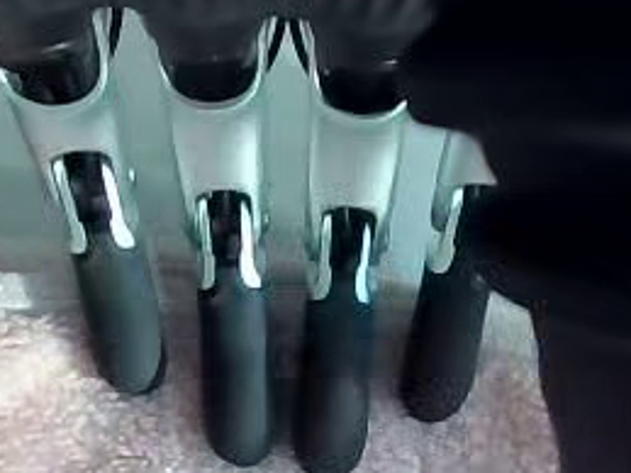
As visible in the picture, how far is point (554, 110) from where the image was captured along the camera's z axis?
0.05 m

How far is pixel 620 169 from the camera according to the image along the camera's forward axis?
0.153 feet

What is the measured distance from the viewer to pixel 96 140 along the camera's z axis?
0.12 meters

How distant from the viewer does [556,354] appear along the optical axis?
0.179ft

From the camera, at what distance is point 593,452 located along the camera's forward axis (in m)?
0.06

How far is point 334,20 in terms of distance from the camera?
0.06 m

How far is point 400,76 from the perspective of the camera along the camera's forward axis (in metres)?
0.06

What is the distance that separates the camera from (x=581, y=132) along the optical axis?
0.152 feet
